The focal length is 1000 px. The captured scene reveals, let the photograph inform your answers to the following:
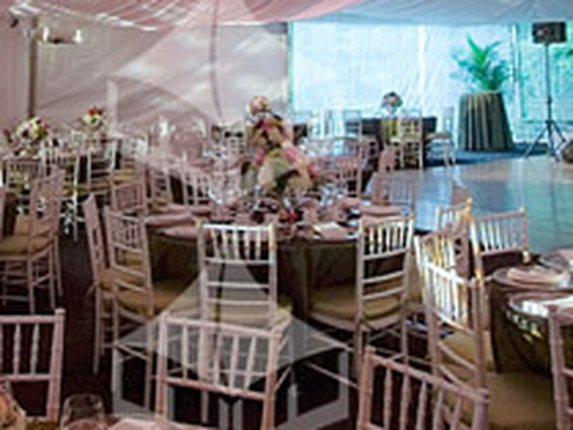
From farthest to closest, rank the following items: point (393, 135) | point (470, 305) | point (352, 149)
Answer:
1. point (393, 135)
2. point (352, 149)
3. point (470, 305)

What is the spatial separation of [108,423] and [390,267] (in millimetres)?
3410

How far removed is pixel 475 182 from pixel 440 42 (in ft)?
19.2

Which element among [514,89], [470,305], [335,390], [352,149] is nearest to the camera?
[470,305]

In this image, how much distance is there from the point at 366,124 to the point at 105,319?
10.9m

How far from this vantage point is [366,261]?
5148mm

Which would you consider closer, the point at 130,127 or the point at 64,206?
the point at 64,206

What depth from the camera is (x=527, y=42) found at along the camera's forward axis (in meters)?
19.1

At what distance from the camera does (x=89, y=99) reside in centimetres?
1365

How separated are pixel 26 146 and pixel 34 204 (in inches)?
158

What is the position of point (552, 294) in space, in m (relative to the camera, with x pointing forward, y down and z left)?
(3.72, 0.29, -0.95)

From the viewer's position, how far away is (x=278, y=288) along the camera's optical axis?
5.11 m

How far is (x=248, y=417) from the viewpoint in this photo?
4.54 m

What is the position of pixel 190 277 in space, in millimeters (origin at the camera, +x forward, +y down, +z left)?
(5428, 343, 525)

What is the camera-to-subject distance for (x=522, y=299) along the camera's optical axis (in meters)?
3.65

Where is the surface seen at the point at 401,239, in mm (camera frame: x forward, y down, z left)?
(5191, 128, -580)

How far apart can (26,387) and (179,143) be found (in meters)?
9.03

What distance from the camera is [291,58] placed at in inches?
653

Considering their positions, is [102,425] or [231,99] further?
[231,99]

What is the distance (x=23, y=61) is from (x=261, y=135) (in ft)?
22.3

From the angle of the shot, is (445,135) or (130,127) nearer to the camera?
(130,127)

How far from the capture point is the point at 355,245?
16.7 ft

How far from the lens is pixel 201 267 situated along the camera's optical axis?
4.73 metres
